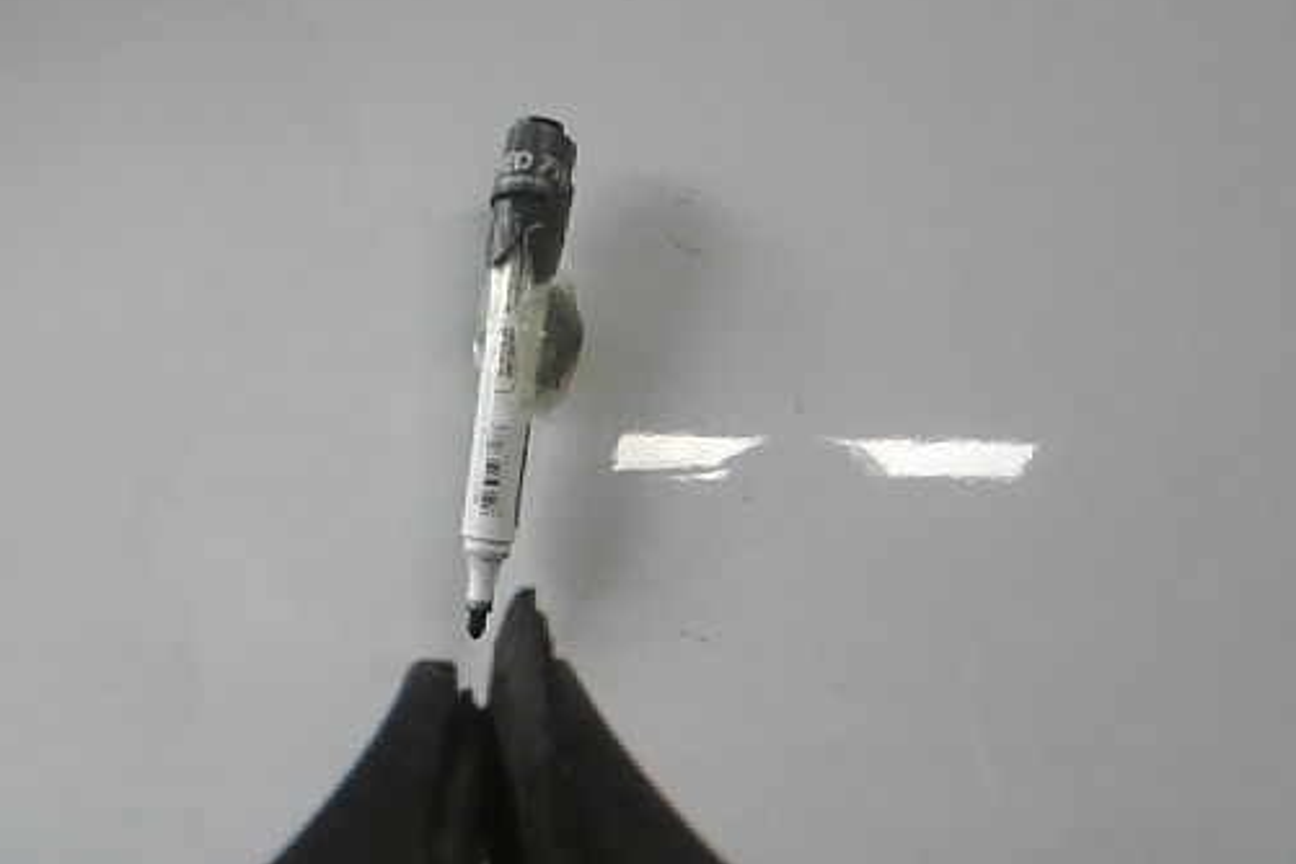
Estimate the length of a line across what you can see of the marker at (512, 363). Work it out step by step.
Physical span ≈ 13.3 cm
Endpoints: (483, 633), (540, 116)
Span in the image = sqrt((540 - 483)^2 + (633 - 116)^2) = 520 px
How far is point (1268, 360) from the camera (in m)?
0.352
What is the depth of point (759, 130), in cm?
36.5
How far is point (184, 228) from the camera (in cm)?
36.6
